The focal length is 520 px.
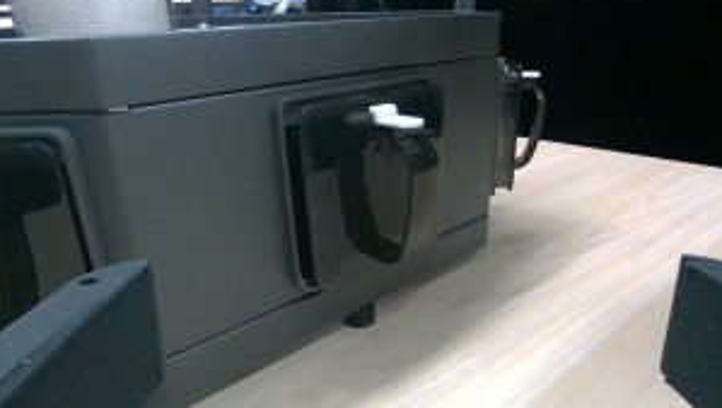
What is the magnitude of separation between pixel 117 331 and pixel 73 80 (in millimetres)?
98

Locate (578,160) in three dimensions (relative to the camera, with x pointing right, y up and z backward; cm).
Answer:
(22.6, 4.5, -54.4)

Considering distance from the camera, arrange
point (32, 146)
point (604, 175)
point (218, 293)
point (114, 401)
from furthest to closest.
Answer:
point (604, 175) > point (218, 293) > point (32, 146) > point (114, 401)

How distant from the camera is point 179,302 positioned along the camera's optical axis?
181 millimetres

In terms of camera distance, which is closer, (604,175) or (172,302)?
(172,302)

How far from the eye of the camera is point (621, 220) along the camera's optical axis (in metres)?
0.367

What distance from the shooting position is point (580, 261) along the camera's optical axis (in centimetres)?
30.7

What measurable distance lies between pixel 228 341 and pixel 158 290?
0.124 feet

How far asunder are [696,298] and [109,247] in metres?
0.157

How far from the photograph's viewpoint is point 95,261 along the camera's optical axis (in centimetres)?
16.3

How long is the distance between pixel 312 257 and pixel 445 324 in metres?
0.081

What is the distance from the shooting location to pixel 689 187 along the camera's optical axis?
44.3 cm

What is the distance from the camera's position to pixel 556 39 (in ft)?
3.367

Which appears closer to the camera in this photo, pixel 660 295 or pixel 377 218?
pixel 377 218

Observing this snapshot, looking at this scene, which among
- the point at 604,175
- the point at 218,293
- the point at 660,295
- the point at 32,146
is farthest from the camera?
the point at 604,175

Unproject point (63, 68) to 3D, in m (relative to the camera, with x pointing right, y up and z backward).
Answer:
(-0.083, 0.038, -0.148)

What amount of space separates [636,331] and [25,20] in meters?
0.278

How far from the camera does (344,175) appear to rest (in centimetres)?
20.4

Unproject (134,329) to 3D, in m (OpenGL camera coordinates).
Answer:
(-0.037, -0.021, -0.084)

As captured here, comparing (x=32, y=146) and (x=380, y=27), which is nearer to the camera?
(x=32, y=146)

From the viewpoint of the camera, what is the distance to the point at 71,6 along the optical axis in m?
0.185

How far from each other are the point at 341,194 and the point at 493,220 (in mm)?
199

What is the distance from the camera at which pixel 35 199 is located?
15.7 centimetres
